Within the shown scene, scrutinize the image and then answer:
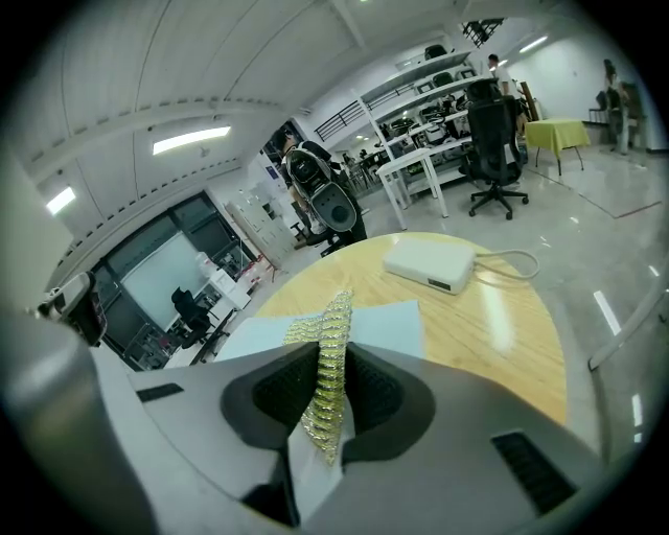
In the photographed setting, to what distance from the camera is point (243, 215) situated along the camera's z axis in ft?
10.033

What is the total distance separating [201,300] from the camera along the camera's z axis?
277.5cm

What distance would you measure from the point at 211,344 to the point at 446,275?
3416 mm

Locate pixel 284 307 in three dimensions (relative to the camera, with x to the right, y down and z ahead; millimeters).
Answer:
(-130, 112, 401)

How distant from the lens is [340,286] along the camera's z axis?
13.52 inches

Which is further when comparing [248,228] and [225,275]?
[248,228]

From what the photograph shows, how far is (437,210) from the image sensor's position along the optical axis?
176.9 cm

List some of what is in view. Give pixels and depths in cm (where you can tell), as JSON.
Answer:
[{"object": "white box", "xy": [431, 263], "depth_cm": 20.5}, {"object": "board", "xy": [383, 327]}, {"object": "cloth", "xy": [325, 375]}]

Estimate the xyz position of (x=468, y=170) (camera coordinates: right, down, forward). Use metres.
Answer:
(1.253, -0.883, 1.086)

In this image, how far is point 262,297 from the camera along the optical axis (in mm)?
2762

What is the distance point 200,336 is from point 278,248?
2.448 m

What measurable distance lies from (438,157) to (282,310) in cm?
361.6

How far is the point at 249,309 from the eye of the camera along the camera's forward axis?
2.650 m

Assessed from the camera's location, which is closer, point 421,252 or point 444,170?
point 421,252

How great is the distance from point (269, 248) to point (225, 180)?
6.937 ft

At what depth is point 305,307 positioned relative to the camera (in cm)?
35.0

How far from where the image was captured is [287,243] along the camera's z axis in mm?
3911
